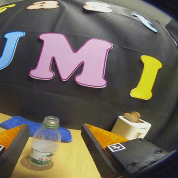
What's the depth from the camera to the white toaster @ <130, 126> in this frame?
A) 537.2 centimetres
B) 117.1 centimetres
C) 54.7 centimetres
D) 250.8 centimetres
C)

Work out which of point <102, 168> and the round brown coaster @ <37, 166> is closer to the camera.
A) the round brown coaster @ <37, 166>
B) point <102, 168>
B)

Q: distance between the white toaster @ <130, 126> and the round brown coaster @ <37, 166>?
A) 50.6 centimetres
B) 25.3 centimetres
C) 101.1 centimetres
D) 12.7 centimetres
A)

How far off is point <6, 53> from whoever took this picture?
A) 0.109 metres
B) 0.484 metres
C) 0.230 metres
B)

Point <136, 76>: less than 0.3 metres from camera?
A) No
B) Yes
A)

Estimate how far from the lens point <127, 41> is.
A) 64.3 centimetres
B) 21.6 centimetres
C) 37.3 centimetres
A)

